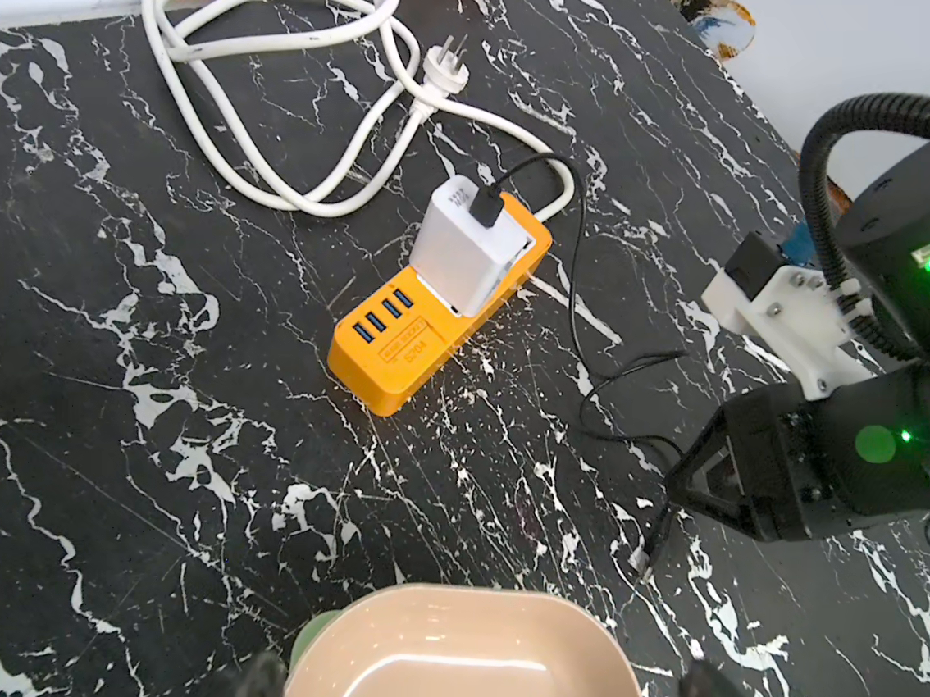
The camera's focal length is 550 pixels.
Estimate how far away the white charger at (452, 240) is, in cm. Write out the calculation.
True size ≈ 5.0 cm
Edge pixels: (424, 218), (503, 279)
Apparent size = √((503 - 424)² + (279 - 218)²) = 100 px
Distance = focal length × true size / apparent size = 550 × 5.0 / 100 = 27.5 cm
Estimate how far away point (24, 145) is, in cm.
29.5
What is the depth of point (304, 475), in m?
0.280
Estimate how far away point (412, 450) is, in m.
0.304
